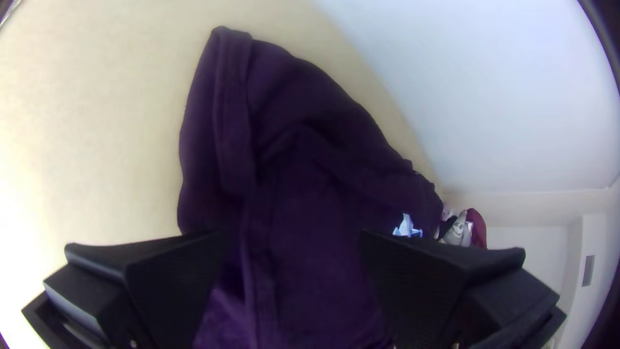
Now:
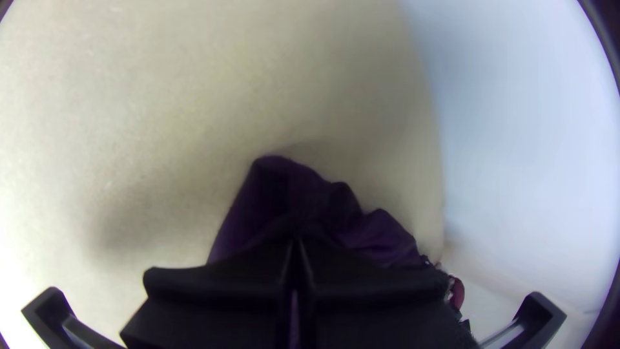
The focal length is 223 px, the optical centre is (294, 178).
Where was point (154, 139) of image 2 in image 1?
[163, 22]
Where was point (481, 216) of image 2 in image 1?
[453, 133]
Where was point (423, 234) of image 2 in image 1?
[387, 136]
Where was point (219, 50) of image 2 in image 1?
out of view
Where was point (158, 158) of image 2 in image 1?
[164, 28]
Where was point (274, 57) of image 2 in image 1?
out of view
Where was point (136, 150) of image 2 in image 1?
[155, 25]
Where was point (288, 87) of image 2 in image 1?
[217, 7]
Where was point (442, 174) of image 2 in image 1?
[375, 80]
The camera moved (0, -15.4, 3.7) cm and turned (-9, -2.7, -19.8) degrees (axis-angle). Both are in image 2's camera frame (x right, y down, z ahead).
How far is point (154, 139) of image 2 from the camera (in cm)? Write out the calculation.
In image 1: (163, 22)
Lens distortion: too large to triangulate
Depth by eye ≈ 6.3 cm
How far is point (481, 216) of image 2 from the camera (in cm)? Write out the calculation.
In image 1: (453, 133)
Lens distortion: too large to triangulate
Depth by eye ≈ 48.4 cm
